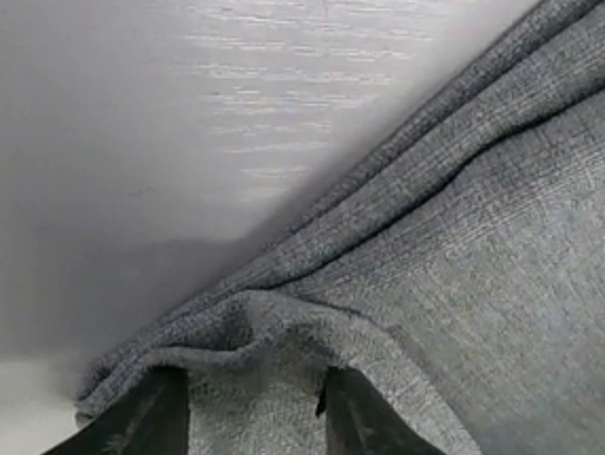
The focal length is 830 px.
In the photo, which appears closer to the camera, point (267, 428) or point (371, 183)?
point (371, 183)

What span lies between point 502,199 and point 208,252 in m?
0.053

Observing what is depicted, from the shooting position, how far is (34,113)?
0.373 ft

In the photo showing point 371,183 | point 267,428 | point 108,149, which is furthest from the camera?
point 267,428

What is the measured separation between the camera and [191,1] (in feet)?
0.364

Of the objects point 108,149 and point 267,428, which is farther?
point 267,428

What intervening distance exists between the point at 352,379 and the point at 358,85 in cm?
4.6

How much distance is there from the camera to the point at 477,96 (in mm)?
138

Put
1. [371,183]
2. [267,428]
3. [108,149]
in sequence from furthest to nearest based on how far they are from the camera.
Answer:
[267,428] > [371,183] > [108,149]

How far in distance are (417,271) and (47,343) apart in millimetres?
68

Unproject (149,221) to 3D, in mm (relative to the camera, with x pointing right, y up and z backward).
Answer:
(-25, 1, -134)

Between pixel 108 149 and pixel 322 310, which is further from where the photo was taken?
pixel 322 310

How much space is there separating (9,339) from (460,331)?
9.1 centimetres

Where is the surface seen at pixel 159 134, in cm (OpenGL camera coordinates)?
(-2.1, 1.4, -12.4)

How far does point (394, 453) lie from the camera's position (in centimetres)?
9.7

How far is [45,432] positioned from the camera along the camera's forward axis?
0.161m

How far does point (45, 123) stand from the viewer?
0.378 ft

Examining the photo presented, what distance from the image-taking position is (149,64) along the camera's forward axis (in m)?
0.115

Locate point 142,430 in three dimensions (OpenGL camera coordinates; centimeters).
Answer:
(-2.1, -2.7, -10.7)

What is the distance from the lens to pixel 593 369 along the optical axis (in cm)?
21.2

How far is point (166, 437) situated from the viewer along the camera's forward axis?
0.381ft

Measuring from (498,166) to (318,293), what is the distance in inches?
1.53
